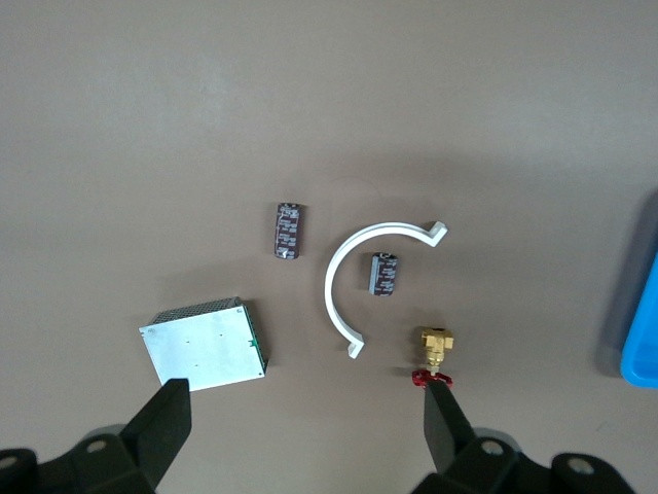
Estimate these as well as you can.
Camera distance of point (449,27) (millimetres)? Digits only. 423
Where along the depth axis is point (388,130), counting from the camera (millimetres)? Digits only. 451
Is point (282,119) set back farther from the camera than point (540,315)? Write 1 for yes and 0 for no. 0
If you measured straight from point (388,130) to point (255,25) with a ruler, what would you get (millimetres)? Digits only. 180
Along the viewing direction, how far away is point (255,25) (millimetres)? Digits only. 419
